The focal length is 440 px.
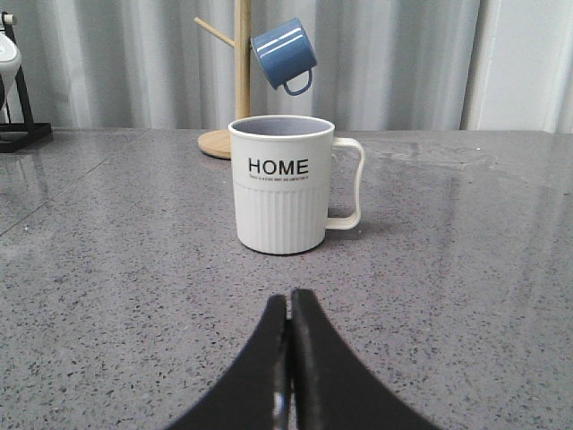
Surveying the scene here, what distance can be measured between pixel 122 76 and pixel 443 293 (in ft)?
2.171

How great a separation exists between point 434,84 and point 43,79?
67.1cm

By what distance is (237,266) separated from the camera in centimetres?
33.3

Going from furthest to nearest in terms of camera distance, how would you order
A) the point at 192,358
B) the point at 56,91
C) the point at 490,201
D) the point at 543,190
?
the point at 56,91, the point at 543,190, the point at 490,201, the point at 192,358

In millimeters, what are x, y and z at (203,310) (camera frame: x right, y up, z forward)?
(-51, -67, 281)

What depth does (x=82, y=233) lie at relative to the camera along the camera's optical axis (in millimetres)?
382

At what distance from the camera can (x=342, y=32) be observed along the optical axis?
0.741m

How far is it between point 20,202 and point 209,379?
32.8 cm

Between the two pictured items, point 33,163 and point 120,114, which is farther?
point 120,114

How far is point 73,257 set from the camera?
0.342 meters

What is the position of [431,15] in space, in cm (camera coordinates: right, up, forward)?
(24.1, 30.7, 72.4)

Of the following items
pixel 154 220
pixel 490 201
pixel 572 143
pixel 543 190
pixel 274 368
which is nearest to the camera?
pixel 274 368

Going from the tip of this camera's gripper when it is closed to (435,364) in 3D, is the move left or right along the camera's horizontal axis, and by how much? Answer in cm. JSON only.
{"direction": "right", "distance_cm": 7.9}

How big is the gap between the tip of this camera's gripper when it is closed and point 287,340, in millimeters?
28

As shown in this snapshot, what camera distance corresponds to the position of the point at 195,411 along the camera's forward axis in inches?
2.61

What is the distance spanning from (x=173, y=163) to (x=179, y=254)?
0.254 meters

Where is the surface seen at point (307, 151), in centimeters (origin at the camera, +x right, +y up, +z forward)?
(1.7, 3.8, 32.0)

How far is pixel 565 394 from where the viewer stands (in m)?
0.222

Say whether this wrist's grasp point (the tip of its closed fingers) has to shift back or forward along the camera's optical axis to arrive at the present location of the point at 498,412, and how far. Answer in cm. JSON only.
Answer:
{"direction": "forward", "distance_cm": 9.4}

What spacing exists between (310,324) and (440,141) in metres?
0.658

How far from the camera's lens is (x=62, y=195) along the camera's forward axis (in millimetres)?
463

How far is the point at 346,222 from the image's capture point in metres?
0.375

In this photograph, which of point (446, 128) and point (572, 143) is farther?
point (446, 128)

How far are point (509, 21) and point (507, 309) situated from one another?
1.928 feet

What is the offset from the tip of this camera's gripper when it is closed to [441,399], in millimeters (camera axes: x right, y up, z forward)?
(74, -63, 101)

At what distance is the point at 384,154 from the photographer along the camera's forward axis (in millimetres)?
622

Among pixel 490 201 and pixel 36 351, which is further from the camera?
pixel 490 201
